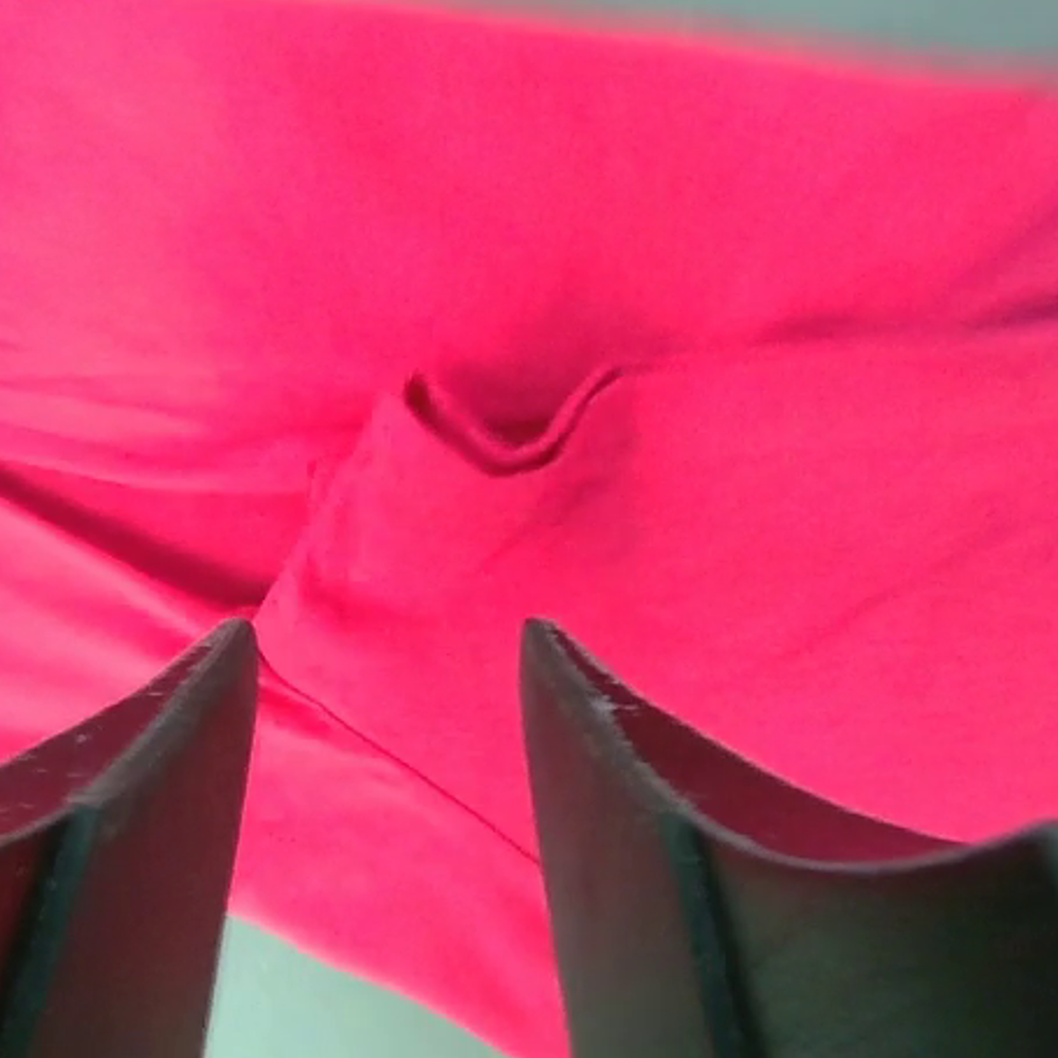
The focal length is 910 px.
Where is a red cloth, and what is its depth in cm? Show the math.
Location: (112, 315)
Edge pixels: (351, 966), (446, 12)
Size in pixels = √((446 - 351)² + (966 - 12)²) = 959 px
True size ≈ 23.0 cm
Distance = focal length × true size / size in pixels = 910 × 23.0 / 959 = 21.8 cm
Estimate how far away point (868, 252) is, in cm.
17.3
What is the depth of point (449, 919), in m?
0.22
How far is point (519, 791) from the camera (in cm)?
21.1
